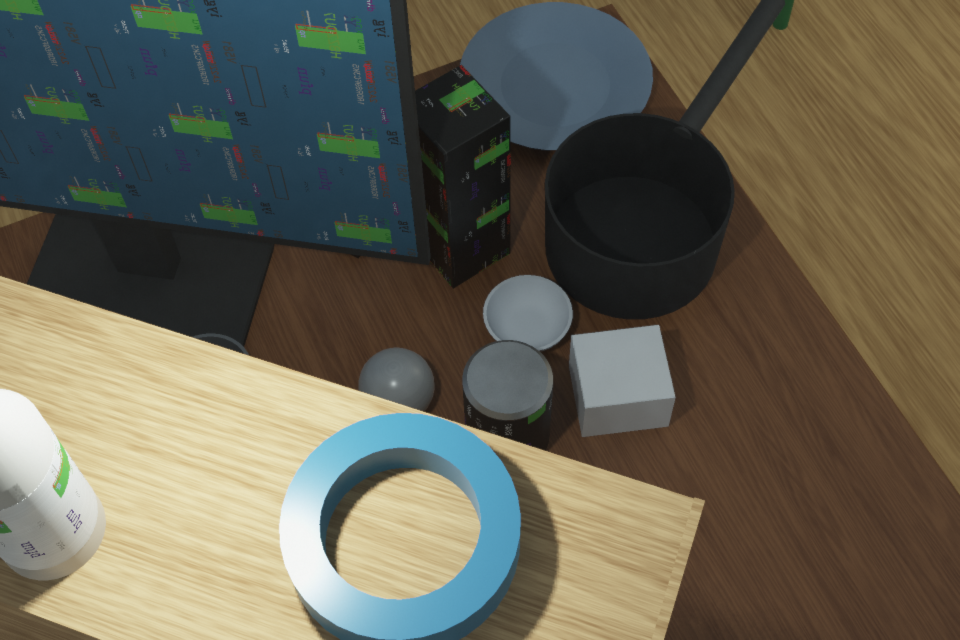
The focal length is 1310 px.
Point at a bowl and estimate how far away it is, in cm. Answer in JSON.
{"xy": [528, 311], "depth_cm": 121.5}
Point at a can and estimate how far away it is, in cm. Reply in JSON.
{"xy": [509, 392], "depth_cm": 105.3}
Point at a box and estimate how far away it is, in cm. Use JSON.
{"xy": [621, 380], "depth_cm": 111.6}
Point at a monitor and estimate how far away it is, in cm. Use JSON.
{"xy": [207, 146], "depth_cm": 102.0}
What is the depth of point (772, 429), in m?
1.154
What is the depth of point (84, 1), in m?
0.898
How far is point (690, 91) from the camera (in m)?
2.274
